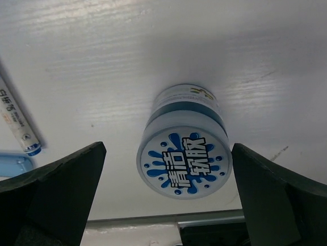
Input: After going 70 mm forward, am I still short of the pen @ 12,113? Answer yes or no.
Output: no
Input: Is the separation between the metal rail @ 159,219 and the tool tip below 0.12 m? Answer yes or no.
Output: no
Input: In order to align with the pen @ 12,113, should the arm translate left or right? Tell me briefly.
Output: To bring the tool in line with the pen @ 12,113, nudge it left.
